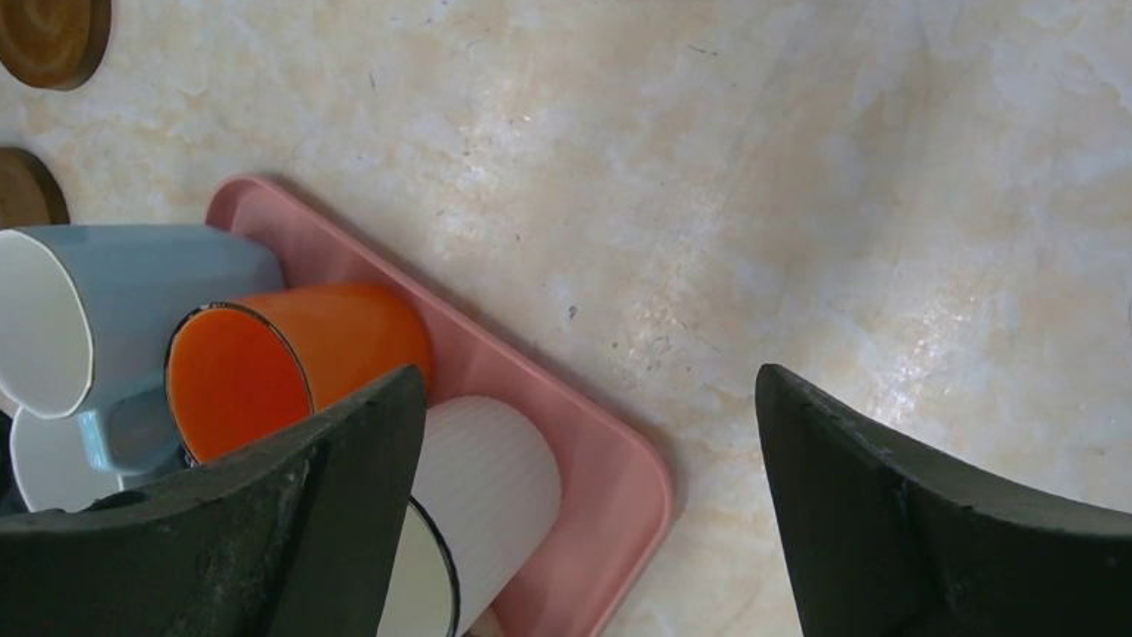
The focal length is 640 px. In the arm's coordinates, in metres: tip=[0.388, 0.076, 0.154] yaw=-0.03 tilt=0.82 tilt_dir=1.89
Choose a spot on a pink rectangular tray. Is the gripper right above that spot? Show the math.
Pink rectangular tray: pixel (561, 598)
Spot straight below the gripper: (704, 304)
Offset right in the picture ≈ -0.072 m
Offset up in the picture ≈ -0.158 m
Picture right, in the arm's axes = (cos(yaw), sin(yaw)) = (cos(-0.03), sin(-0.03)) = (1.000, -0.030)
Picture up, in the arm's axes = (-sin(yaw), cos(yaw)) = (0.030, 1.000)
Move = offset right · picture right + offset up · picture up = -0.072 · (1.000, -0.030) + (-0.158) · (0.030, 1.000) = (-0.077, -0.156) m
New position = tip + move = (0.388, 0.076) + (-0.077, -0.156) = (0.311, -0.080) m
Distance to move = √((-0.077)² + (-0.156)²) = 0.174 m
Lined up (within 0.02 m)? 0.174 ≥ 0.02, so no
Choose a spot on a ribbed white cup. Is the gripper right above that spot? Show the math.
Ribbed white cup: pixel (488, 490)
Spot straight below the gripper: (704, 304)
Offset right in the picture ≈ -0.076 m
Offset up in the picture ≈ -0.073 m
Picture right, in the arm's axes = (cos(yaw), sin(yaw)) = (cos(-0.03), sin(-0.03)) = (1.000, -0.030)
Picture up, in the arm's axes = (-sin(yaw), cos(yaw)) = (0.030, 1.000)
Move = offset right · picture right + offset up · picture up = -0.076 · (1.000, -0.030) + (-0.073) · (0.030, 1.000) = (-0.078, -0.071) m
New position = tip + move = (0.388, 0.076) + (-0.078, -0.071) = (0.310, 0.005) m
Distance to move = √((-0.078)² + (-0.071)²) = 0.105 m
Lined up (within 0.02 m)? 0.105 ≥ 0.02, so no
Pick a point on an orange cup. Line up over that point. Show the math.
Orange cup: pixel (241, 345)
Spot straight below the gripper: (704, 304)
Offset right in the picture ≈ -0.201 m
Offset up in the picture ≈ -0.021 m
Picture right, in the arm's axes = (cos(yaw), sin(yaw)) = (cos(-0.03), sin(-0.03)) = (1.000, -0.030)
Picture up, in the arm's axes = (-sin(yaw), cos(yaw)) = (0.030, 1.000)
Move = offset right · picture right + offset up · picture up = -0.201 · (1.000, -0.030) + (-0.021) · (0.030, 1.000) = (-0.202, -0.015) m
New position = tip + move = (0.388, 0.076) + (-0.202, -0.015) = (0.186, 0.061) m
Distance to move = √((-0.202)² + (-0.015)²) = 0.203 m
Already lined up (within 0.02 m)? 0.203 ≥ 0.02, so no
